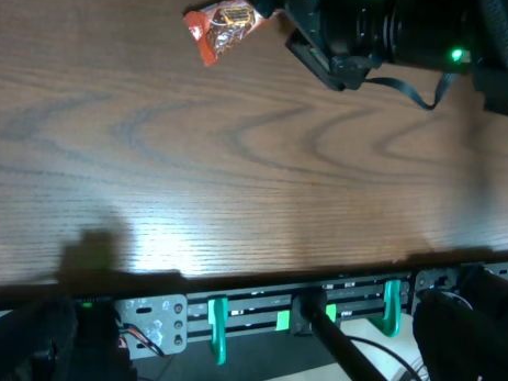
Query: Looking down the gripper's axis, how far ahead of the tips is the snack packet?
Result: Measured along the approach axis, the fingertips are short of the snack packet by 31.1 centimetres.
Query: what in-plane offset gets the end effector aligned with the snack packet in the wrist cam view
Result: The sideways and vertical offset from the gripper's axis to the snack packet is 1.8 centimetres left and 6.1 centimetres up.
